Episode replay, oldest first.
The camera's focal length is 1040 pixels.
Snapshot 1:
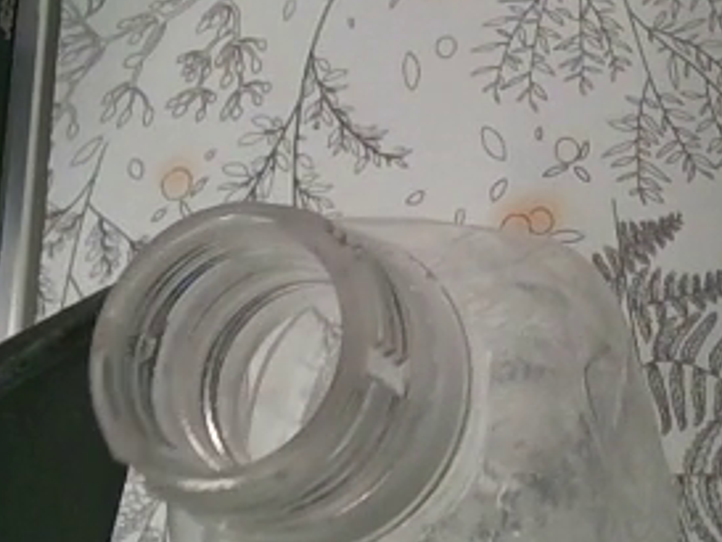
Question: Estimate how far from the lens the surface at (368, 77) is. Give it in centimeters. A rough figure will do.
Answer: 28 centimeters.

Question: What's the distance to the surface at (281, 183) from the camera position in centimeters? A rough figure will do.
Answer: 28 centimeters.

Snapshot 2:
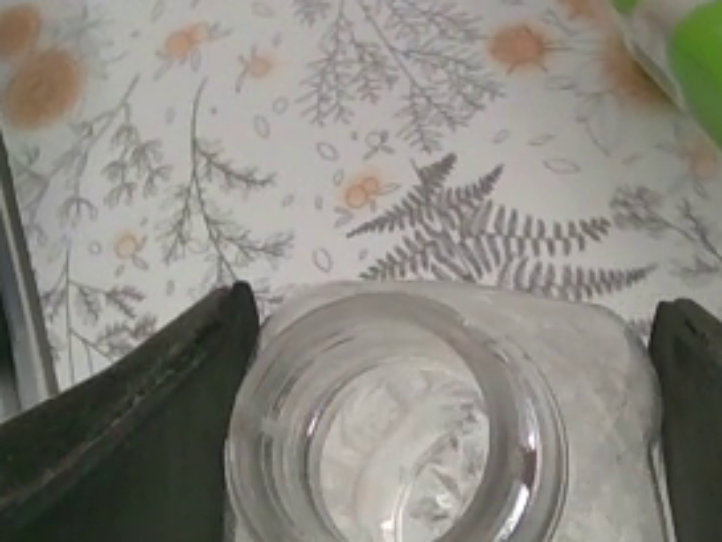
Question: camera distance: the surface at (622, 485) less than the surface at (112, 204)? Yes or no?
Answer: Yes.

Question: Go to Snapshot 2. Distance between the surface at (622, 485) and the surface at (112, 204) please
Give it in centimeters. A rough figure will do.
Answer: 33 centimeters.

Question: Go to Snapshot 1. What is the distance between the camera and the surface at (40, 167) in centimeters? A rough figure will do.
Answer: 30 centimeters.

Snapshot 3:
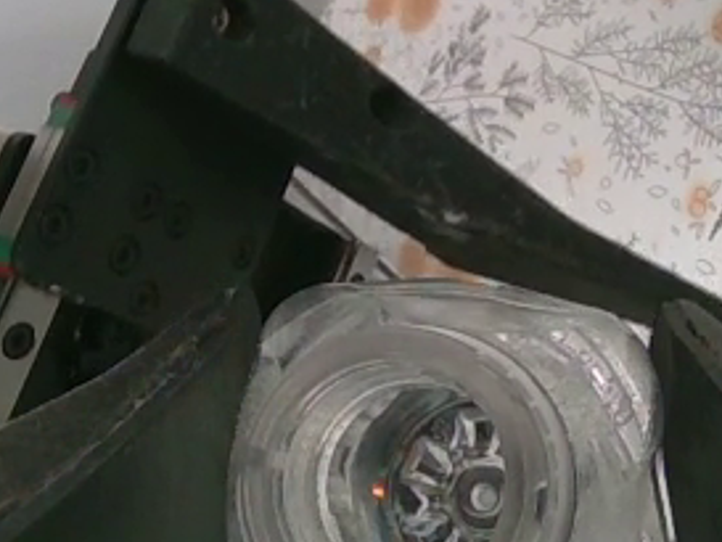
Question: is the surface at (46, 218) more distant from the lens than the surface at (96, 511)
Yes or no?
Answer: Yes.

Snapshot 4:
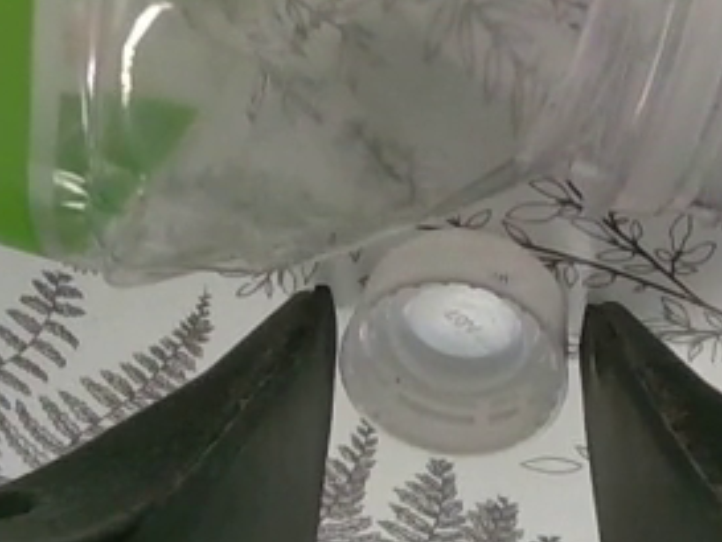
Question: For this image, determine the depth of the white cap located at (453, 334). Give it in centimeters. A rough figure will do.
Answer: 14 centimeters.

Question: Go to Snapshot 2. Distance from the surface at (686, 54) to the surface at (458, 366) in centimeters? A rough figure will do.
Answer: 21 centimeters.

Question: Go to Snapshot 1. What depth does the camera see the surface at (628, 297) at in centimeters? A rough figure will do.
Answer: 24 centimeters.

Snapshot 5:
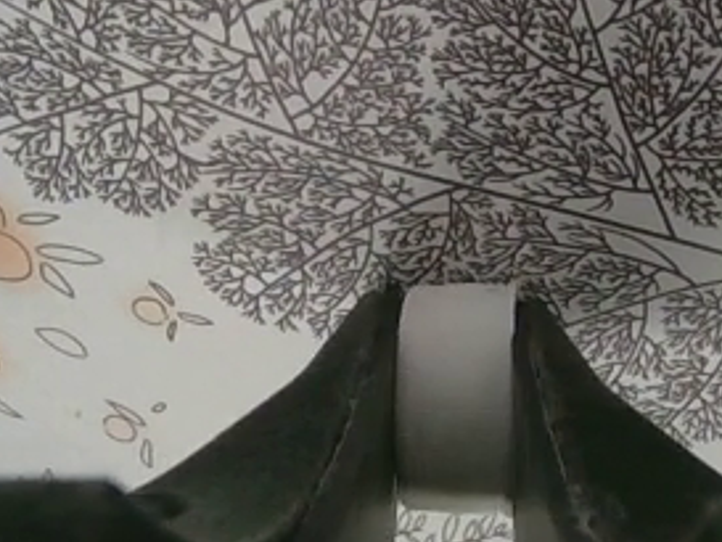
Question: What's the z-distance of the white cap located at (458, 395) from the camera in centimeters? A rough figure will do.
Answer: 13 centimeters.

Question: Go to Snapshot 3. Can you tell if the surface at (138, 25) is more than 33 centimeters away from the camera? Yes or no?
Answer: No.

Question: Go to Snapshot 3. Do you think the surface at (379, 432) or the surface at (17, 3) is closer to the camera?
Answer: The surface at (379, 432).

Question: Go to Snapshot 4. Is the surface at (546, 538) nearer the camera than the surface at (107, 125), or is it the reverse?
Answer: The surface at (107, 125).

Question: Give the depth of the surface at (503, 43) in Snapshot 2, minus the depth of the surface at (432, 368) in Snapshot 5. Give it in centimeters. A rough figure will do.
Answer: 26 centimeters.

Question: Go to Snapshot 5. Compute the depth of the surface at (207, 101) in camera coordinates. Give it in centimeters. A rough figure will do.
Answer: 14 centimeters.

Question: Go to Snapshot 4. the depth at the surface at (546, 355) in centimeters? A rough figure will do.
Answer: 14 centimeters.

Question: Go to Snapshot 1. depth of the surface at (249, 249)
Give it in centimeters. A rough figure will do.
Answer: 10 centimeters.

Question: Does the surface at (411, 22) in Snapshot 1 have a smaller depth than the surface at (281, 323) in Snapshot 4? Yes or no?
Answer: No.

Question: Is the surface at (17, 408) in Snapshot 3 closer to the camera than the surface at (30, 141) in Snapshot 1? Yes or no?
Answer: Yes.

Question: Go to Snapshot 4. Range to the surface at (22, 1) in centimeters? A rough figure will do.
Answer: 8 centimeters.

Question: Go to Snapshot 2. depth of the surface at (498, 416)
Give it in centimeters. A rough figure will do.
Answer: 13 centimeters.

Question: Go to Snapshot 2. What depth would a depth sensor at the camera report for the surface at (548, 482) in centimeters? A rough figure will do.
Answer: 13 centimeters.

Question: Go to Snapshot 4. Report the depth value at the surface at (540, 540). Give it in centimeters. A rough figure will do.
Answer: 18 centimeters.

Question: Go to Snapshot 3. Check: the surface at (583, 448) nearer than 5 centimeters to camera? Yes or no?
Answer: No.

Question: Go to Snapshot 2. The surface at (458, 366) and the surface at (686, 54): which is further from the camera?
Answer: The surface at (686, 54).

